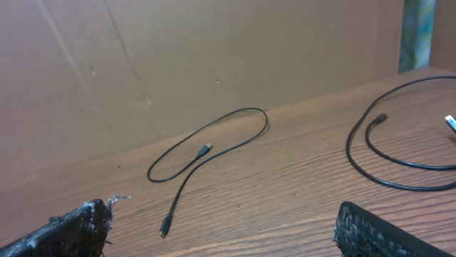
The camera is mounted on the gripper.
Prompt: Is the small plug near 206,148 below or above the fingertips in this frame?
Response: Above.

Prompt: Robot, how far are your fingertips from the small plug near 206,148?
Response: 428 mm.

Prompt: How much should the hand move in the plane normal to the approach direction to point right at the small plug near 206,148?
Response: Left 46 mm and down 188 mm.

